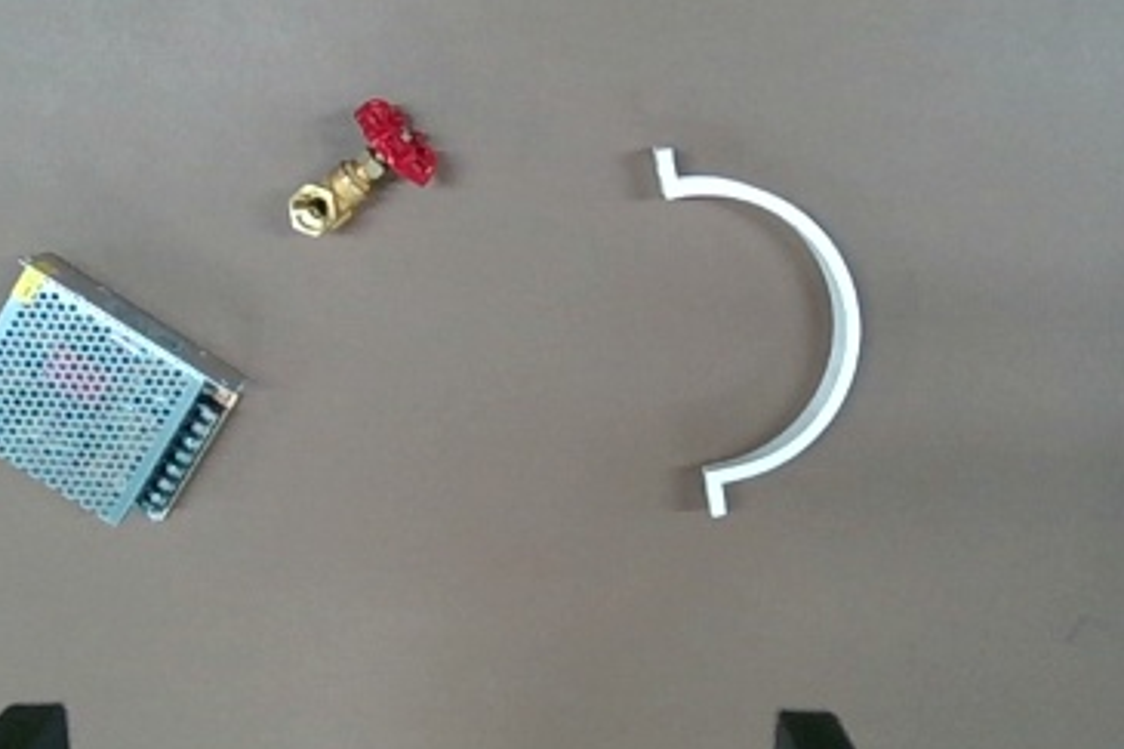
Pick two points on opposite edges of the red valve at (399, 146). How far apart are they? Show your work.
Actual size ~ 5.1 cm
Endpoints: (365, 102), (427, 183)
Apparent size = sqrt((427 - 365)**2 + (183 - 102)**2) = 102 px
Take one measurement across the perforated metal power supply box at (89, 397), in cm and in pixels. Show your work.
Actual size ~ 10.5 cm
Endpoints: (41, 479), (141, 312)
Apparent size = sqrt((141 - 41)**2 + (479 - 312)**2) = 195 px
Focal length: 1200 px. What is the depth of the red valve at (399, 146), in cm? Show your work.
Distance = focal length * actual size / apparent size = 1200 * 5.1 / 102 = 60.0 cm
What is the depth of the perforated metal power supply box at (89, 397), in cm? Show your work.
Distance = focal length * actual size / apparent size = 1200 * 10.5 / 195 = 64.6 cm
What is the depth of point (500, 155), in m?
0.635
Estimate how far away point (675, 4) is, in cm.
62.0
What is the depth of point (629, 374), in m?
0.653
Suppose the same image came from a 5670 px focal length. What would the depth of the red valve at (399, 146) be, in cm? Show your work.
Distance = focal length * actual size / apparent size = 5670 * 5.1 / 102 = 283.5 cm
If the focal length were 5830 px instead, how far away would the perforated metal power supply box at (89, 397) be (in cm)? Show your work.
Distance = focal length * actual size / apparent size = 5830 * 10.5 / 195 = 313.9 cm
